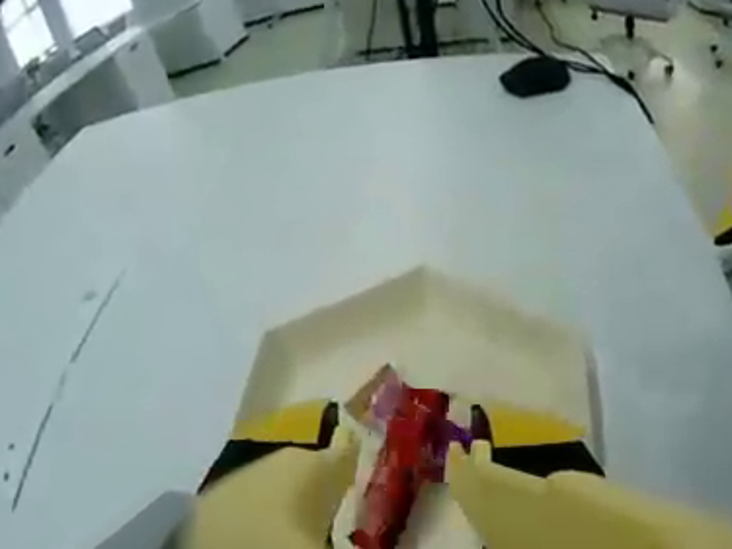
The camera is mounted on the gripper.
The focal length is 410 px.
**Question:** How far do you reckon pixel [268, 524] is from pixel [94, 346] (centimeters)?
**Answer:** 36.9 cm

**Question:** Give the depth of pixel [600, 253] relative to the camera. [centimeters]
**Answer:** 27.3 cm

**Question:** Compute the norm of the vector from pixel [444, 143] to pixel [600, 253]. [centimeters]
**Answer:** 20.3 cm

